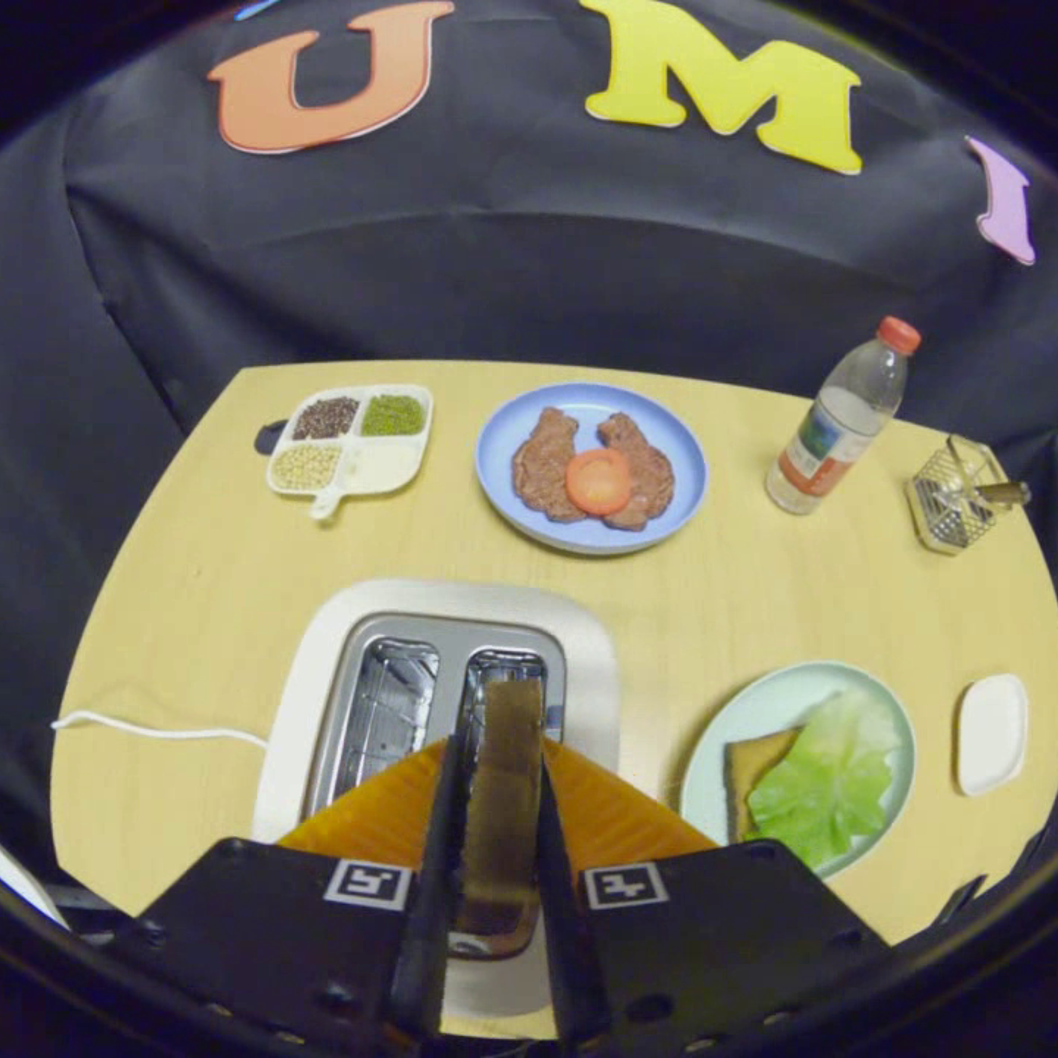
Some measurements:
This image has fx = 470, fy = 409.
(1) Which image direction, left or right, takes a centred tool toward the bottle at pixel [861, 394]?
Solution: right
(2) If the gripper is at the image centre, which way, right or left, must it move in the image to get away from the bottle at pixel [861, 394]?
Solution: left
